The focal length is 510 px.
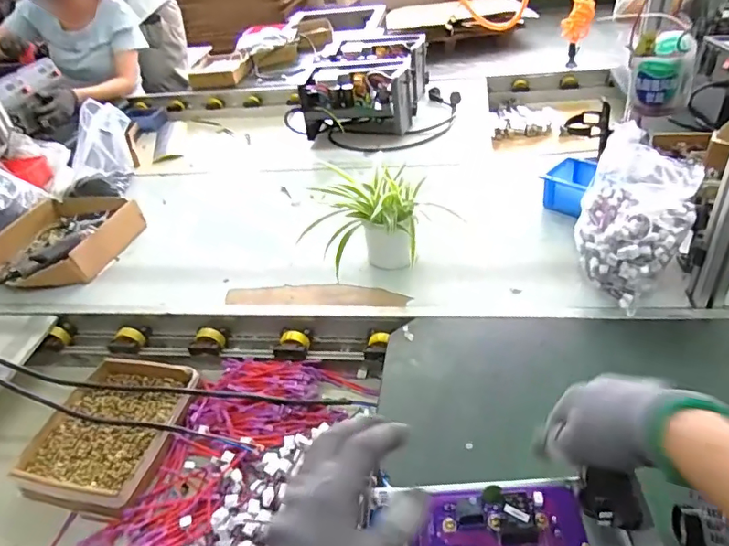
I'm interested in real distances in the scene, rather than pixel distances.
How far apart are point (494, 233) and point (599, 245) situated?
21.0 cm

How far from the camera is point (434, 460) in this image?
0.607 m

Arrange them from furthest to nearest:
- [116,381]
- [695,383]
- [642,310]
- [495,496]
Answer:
1. [116,381]
2. [642,310]
3. [695,383]
4. [495,496]

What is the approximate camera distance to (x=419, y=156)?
1272mm

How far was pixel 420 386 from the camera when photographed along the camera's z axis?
690 millimetres

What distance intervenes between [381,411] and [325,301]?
0.253 metres

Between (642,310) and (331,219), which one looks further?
(331,219)

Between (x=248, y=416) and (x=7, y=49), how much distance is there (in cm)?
171.6

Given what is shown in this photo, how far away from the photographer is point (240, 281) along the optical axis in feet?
3.087

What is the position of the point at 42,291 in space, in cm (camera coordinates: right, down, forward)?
(-60.7, 3.3, 99.5)

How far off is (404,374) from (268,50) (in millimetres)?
1687

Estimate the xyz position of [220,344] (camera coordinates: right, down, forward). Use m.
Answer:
(-0.238, 0.118, 0.866)

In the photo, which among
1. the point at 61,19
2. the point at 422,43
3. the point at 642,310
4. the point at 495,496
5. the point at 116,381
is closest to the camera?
the point at 495,496

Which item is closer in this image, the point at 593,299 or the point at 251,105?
the point at 593,299

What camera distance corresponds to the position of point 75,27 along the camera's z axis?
5.922ft

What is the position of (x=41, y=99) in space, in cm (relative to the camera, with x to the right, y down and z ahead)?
(-103.2, -55.8, 166.4)

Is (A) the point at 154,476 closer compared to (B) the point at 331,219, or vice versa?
(A) the point at 154,476

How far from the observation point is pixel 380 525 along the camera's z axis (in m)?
0.321

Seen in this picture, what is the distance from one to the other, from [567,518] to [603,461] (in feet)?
0.247

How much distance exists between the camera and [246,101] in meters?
1.792

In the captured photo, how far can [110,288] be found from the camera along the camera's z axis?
0.996m

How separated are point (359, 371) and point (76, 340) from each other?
53.0cm

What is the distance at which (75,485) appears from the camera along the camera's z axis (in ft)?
2.324
